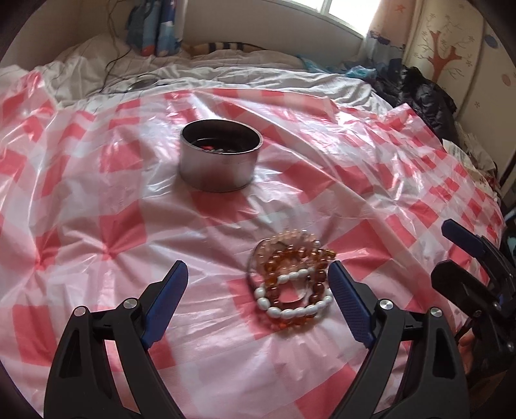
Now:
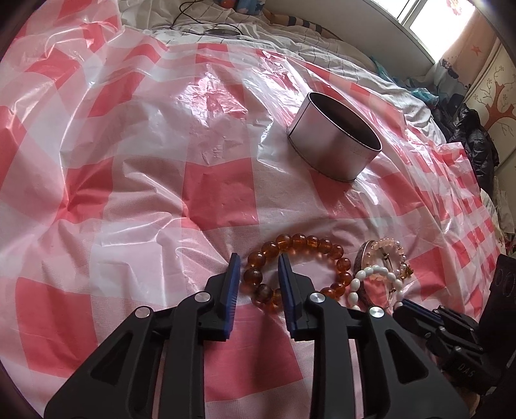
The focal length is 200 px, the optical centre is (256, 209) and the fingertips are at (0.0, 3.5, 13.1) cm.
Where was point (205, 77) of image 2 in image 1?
[111, 142]
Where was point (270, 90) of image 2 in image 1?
[168, 132]
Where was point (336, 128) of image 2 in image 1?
[199, 151]
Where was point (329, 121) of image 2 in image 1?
[193, 147]
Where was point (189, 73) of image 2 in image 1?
[101, 142]
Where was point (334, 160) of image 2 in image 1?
[212, 176]
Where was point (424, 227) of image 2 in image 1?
[342, 204]
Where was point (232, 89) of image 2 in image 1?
[132, 145]
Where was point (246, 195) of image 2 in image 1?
[139, 228]
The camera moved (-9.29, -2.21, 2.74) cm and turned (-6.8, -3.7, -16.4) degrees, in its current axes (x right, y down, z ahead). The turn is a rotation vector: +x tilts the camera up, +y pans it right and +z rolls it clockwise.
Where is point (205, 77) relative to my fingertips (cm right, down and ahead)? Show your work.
Same point in image 1: (111, 142)
Lens distortion: too large to triangulate
Depth ≈ 18.2 cm
Right of the camera ≈ -5.7 cm
Down from the camera ≈ -14.9 cm
Offset = (right, down, depth) − fingertips = (-5.7, -14.9, 18.2) − (0.0, 3.5, 13.1) = (-5.7, -18.4, 5.1) cm
Between the fingers? no
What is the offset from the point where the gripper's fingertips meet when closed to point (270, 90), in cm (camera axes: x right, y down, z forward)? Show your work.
Same point in image 1: (168, 132)
Lens distortion: too large to triangulate
Depth ≈ 23.0 cm
Right of the camera ≈ 1.8 cm
Down from the camera ≈ -15.9 cm
Offset = (right, down, depth) − fingertips = (1.8, -15.9, 23.0) − (0.0, 3.5, 13.1) = (1.8, -19.4, 9.9) cm
Between the fingers? no
